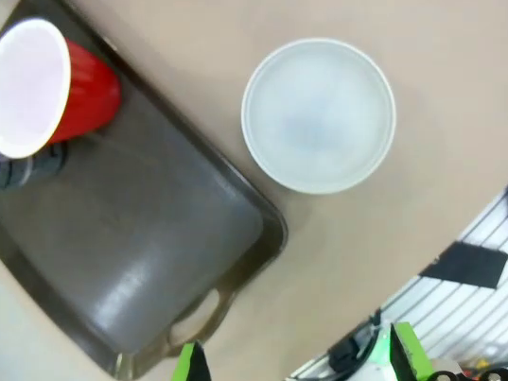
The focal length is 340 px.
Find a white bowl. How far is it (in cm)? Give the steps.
Position in the image: (318, 115)
Edge pixels: (240, 116), (395, 116)
Size in pixels = 395 − 240 = 155 px
Real size ≈ 12.1 cm
Distance = focal length × real size ÷ size in pixels = 340 × 12.1 ÷ 155 = 26.5 cm
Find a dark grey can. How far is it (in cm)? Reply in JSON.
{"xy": [11, 170], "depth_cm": 21.0}
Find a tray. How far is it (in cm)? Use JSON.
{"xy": [121, 261], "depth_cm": 32.0}
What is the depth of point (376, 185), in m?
0.297
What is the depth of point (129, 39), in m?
0.257
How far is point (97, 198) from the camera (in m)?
0.299
